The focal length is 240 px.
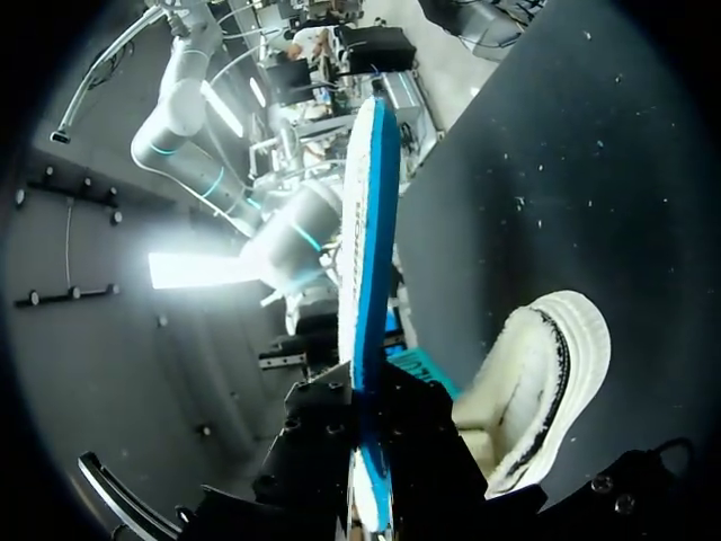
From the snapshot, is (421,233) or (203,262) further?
(203,262)

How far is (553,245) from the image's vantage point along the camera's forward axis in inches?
4.96

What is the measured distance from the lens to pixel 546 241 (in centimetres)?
13.2

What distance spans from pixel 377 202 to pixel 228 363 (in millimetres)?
3652

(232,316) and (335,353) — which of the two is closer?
(335,353)

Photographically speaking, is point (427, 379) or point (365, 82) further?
point (365, 82)

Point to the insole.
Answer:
[366,224]

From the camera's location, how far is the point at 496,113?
135mm

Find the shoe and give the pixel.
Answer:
(541, 383)

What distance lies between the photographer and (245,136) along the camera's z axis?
12.310 ft

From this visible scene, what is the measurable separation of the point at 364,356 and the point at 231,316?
380.0cm

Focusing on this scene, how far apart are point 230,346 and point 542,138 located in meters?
3.780

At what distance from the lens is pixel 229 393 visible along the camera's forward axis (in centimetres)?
265.8

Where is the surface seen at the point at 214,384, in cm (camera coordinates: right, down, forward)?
(-200.6, 141.0, 242.1)

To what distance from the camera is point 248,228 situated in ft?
2.046

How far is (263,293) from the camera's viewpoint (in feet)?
14.793

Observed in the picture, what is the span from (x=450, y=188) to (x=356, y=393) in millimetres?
262

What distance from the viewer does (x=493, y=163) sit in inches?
6.53

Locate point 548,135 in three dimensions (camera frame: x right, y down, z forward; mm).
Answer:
(112, -88, 96)
